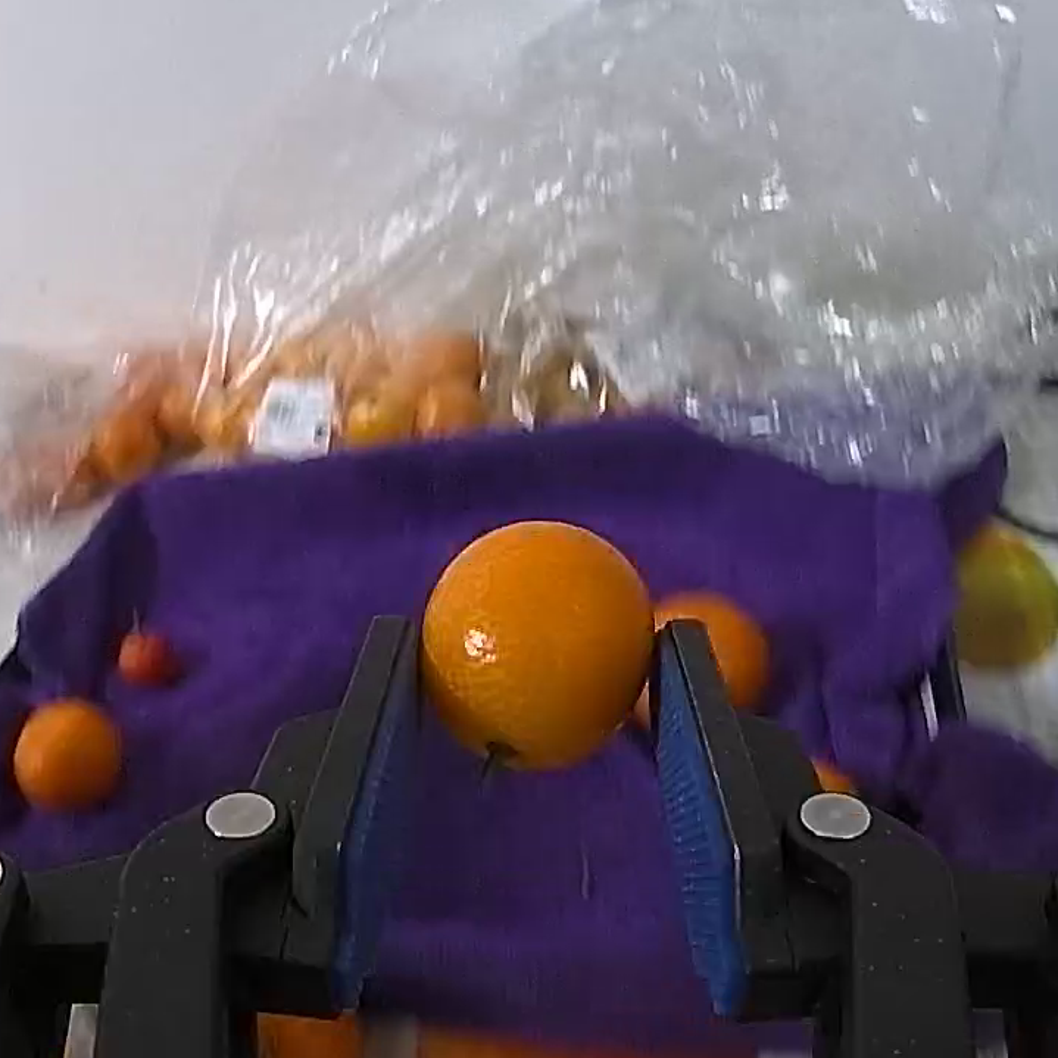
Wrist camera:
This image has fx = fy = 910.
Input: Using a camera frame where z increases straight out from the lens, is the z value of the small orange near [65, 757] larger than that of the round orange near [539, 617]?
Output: Yes.
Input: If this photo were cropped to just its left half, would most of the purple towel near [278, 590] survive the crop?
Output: Yes.
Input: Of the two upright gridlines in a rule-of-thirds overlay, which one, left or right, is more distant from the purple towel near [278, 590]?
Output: Right.
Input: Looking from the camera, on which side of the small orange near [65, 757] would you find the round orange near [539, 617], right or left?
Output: Right.
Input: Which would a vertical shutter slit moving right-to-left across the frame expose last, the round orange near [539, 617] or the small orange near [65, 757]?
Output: The small orange.
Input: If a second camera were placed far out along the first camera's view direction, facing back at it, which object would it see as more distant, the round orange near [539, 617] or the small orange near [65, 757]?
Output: The round orange.
